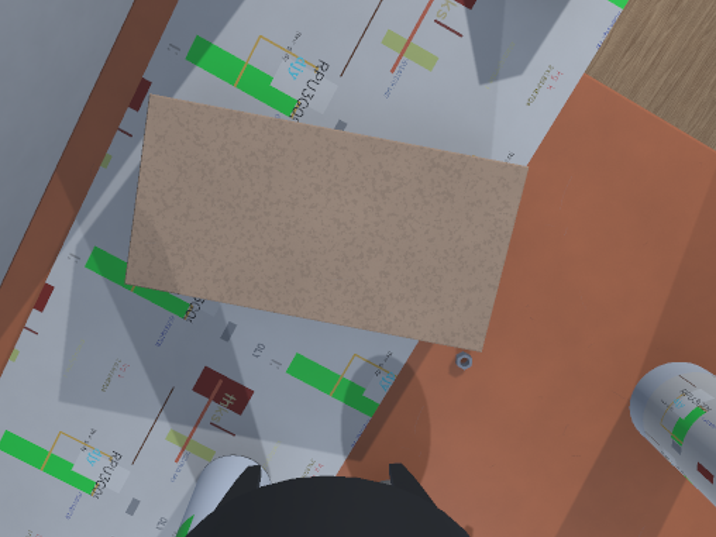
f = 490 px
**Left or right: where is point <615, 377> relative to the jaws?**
Right.

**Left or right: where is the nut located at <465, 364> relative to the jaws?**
Right.

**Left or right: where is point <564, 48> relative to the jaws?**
Right.

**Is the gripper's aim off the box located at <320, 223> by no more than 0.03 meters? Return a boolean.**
False

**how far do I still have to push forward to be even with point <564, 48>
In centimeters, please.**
16.1 centimeters.

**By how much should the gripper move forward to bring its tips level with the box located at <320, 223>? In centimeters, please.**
9.8 centimeters.

